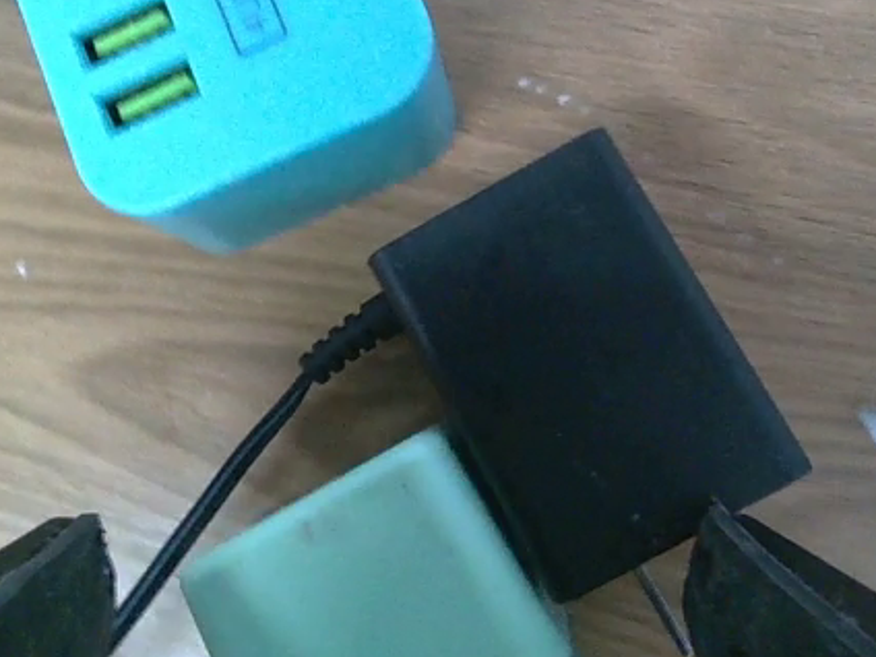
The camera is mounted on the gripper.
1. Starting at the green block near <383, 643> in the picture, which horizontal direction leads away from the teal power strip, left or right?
right
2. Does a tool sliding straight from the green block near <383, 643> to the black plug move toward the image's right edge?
yes
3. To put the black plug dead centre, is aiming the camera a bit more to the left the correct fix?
no
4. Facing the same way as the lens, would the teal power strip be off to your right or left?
left
